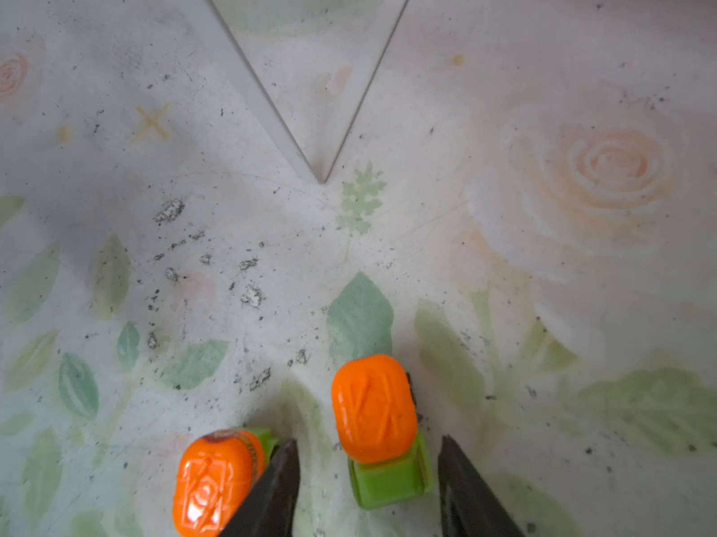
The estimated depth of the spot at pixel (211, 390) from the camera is 0.14 m.
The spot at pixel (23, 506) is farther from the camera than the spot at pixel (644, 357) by 0.04 m.
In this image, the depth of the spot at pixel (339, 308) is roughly 0.14 m.
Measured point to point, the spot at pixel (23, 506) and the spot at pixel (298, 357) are 0.15 m apart.
